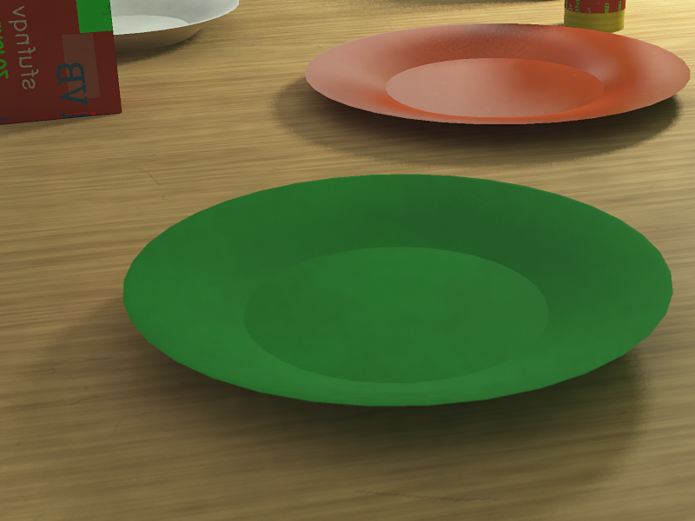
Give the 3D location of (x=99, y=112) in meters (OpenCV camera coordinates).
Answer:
(-0.152, -0.090, 0.731)

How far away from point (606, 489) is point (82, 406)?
18.0cm

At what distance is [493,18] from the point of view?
942 millimetres

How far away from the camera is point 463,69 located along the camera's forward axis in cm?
79.2

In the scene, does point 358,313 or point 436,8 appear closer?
point 358,313

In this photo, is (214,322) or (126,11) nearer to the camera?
(214,322)

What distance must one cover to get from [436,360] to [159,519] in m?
0.123

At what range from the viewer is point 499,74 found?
2.553 ft

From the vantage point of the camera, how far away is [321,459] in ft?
1.254

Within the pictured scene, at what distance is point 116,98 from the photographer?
73.0 cm

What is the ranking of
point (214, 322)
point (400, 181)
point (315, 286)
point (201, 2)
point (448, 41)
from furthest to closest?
1. point (201, 2)
2. point (448, 41)
3. point (400, 181)
4. point (315, 286)
5. point (214, 322)

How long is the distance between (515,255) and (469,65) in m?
0.320

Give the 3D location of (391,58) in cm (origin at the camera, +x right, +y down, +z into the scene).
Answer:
(2.9, -13.5, 80.3)

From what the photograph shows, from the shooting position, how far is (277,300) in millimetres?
480

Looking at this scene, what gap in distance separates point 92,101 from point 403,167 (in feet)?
0.699

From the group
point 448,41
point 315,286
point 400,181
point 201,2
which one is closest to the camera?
point 315,286

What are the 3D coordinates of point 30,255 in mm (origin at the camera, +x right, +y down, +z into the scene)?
(-142, -2, 538)

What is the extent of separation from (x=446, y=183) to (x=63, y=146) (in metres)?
0.246

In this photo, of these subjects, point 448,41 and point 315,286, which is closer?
point 315,286

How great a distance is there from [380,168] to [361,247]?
116mm

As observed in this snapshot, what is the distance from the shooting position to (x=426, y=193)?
54.8 centimetres

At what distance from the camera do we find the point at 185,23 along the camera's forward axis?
3.083 ft

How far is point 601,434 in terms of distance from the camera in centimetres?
39.1
